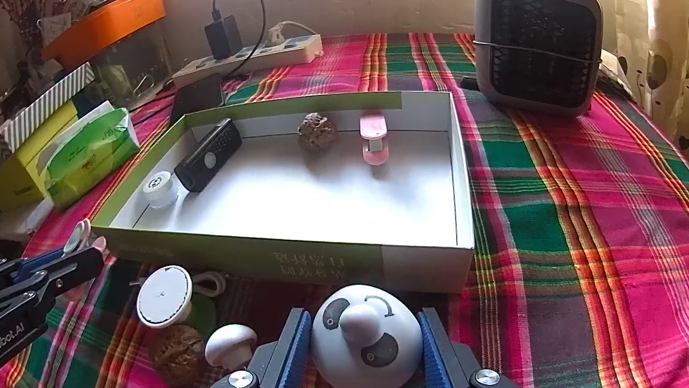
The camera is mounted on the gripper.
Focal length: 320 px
How far should the jaws open to grab the brown walnut-like ball at 316,132? (in centimetres) Digits only.
2.7

Please compute the straight-line distance between the brown walnut-like ball at 316,132 and the pink stapler at 372,122. (in centimetres) Digits only.
4.0

Checking: how far is the pink stapler from my camera right now? (in centimetres) Digits only.
21.5

